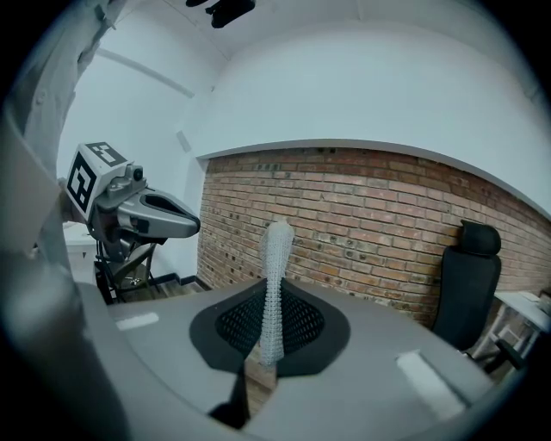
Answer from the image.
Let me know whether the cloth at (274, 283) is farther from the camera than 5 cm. yep
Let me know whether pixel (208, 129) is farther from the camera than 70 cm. yep
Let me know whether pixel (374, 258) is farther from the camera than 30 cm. yep
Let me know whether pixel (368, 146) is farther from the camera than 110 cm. nope
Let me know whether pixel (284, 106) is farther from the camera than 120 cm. nope
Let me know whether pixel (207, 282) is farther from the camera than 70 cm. yep
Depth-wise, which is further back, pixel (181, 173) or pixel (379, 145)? pixel (181, 173)
